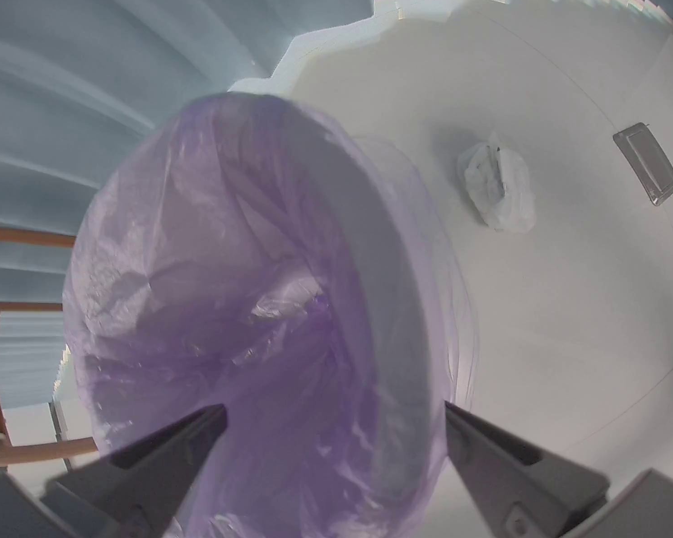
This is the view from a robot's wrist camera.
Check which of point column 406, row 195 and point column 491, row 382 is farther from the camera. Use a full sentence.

Of point column 406, row 195 and point column 491, row 382, the more distant from the viewpoint is point column 406, row 195.

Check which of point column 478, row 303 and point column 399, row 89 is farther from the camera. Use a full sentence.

Of point column 478, row 303 and point column 399, row 89, the more distant from the viewpoint is point column 399, row 89.

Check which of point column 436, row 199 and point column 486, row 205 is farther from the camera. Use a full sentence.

Of point column 436, row 199 and point column 486, row 205, the more distant from the viewpoint is point column 436, row 199.

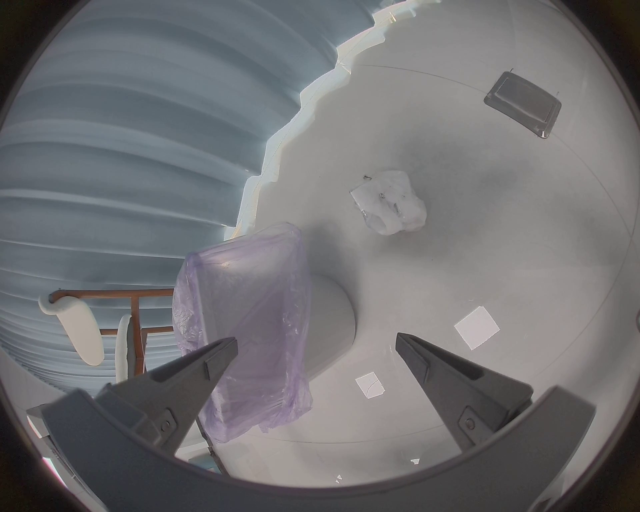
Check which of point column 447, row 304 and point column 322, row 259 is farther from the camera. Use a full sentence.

Of point column 447, row 304 and point column 322, row 259, the more distant from the viewpoint is point column 322, row 259.

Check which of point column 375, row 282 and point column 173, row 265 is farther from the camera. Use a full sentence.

Of point column 375, row 282 and point column 173, row 265, the more distant from the viewpoint is point column 173, row 265.

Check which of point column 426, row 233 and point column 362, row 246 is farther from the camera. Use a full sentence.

Of point column 426, row 233 and point column 362, row 246, the more distant from the viewpoint is point column 362, row 246.

